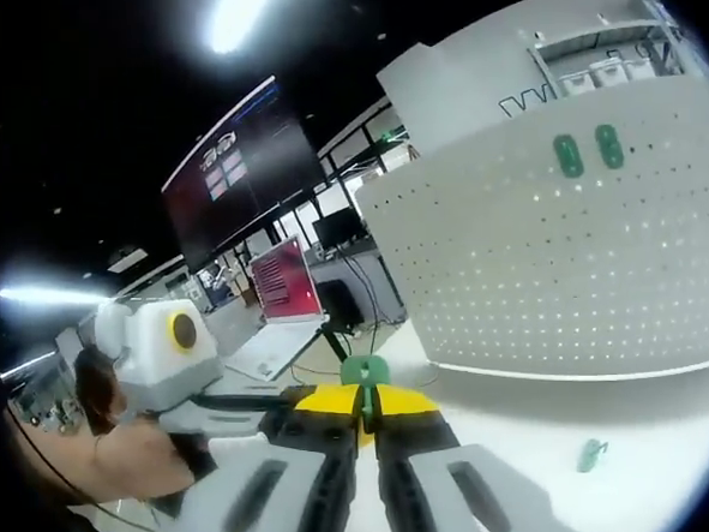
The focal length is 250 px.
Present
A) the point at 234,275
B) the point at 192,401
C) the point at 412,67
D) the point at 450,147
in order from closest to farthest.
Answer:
the point at 192,401
the point at 450,147
the point at 412,67
the point at 234,275

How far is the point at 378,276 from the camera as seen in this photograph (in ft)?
8.535

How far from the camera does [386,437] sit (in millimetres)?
63

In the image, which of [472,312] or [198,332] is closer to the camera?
[198,332]

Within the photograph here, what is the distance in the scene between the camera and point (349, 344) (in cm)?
243.8

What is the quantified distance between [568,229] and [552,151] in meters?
0.085

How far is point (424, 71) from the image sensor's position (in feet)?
6.946

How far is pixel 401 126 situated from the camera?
3.375 m

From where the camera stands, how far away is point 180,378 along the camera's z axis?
11.5 centimetres

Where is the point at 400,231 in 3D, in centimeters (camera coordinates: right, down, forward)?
(6.9, -5.3, 38.0)

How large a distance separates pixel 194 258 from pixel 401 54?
9.816 ft

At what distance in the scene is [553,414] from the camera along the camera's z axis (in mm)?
223

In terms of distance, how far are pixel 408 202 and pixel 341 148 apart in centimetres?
456.7

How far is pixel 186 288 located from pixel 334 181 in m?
4.497

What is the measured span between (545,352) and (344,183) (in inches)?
191.66

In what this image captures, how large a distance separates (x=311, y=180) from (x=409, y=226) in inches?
11.76

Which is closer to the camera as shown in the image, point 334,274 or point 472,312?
point 472,312

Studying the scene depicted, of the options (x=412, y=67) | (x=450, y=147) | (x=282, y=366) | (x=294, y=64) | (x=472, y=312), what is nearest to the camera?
(x=450, y=147)

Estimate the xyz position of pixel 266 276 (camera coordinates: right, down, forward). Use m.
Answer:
(-0.301, 0.037, 0.837)

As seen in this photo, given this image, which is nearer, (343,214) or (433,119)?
(433,119)

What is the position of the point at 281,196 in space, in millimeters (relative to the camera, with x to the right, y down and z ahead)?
(-180, -171, 591)

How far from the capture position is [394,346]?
2.033ft

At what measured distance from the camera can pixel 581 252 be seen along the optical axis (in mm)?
194
